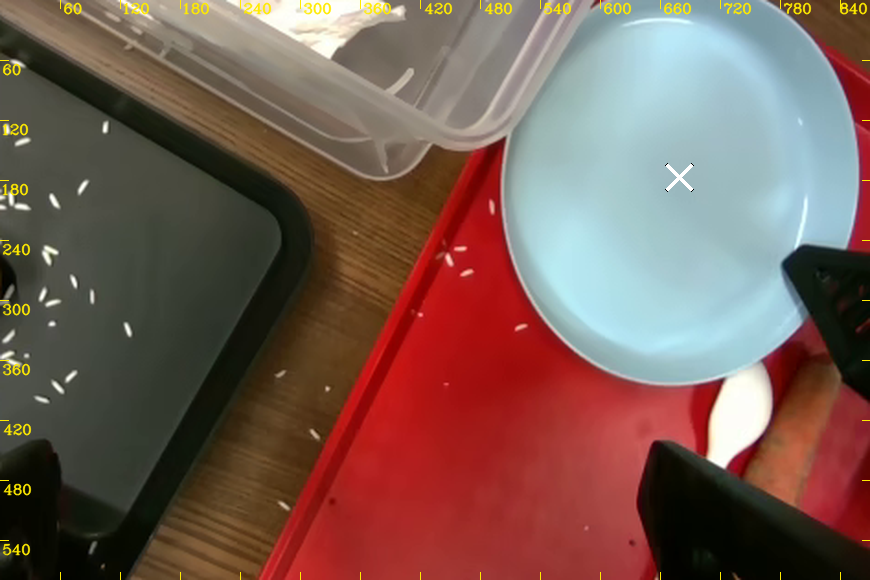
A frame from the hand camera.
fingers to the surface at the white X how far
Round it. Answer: 0.26 m
